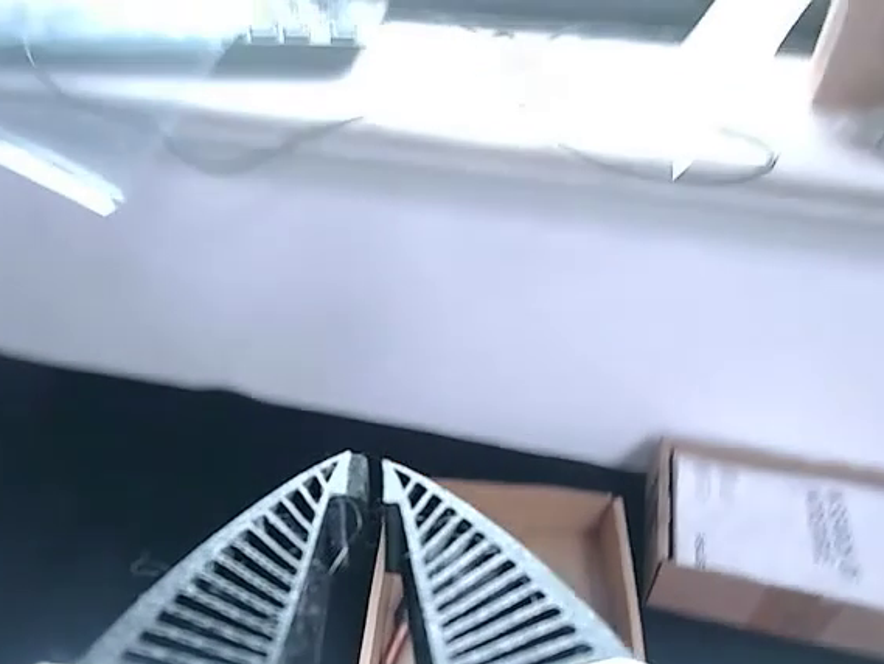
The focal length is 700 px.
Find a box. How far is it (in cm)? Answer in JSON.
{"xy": [768, 543], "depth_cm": 44.3}
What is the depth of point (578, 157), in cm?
37.2
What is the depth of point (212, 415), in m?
0.593
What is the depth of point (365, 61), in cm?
40.7
